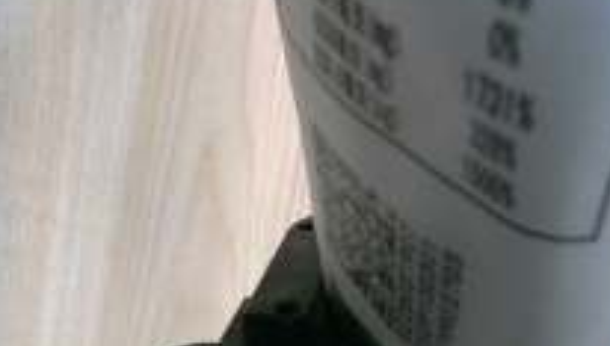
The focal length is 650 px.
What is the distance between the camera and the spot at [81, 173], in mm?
191 mm.
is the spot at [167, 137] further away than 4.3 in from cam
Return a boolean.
True
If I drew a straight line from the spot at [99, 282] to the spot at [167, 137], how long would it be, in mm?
48 mm.
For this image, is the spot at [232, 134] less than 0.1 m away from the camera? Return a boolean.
False
